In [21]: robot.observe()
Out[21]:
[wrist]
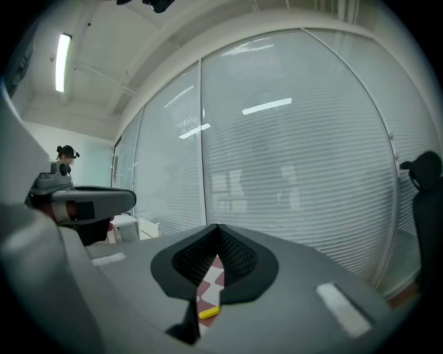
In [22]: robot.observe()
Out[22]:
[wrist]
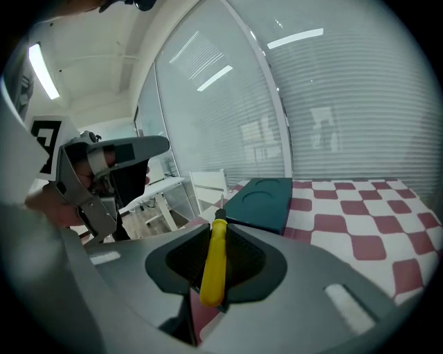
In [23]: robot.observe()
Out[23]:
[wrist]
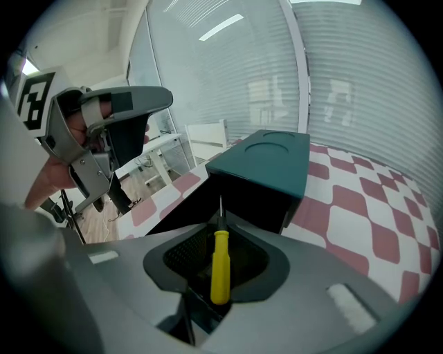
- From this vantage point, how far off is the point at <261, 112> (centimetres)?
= 39.9
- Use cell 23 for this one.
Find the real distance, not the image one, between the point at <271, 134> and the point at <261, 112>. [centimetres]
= 23.6
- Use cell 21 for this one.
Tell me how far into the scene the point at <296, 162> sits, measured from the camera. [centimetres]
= 37.1
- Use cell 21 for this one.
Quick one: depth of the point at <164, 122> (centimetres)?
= 80.4
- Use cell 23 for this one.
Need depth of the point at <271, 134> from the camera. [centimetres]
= 24.1
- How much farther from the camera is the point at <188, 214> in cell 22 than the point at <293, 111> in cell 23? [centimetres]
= 110.2
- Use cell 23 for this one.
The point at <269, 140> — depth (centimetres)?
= 21.2
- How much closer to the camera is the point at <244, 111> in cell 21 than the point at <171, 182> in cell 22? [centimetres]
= 48.1
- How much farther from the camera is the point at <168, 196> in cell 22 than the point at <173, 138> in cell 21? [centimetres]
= 105.3
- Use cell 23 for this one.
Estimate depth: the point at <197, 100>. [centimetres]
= 57.8
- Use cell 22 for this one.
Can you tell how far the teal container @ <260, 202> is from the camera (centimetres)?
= 23.1
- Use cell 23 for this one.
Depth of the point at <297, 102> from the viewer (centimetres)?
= 28.3
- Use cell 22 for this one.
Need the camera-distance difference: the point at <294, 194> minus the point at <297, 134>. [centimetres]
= -4.9
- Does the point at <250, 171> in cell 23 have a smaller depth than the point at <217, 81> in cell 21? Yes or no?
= yes
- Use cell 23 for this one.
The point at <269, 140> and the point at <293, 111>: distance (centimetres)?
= 25.2
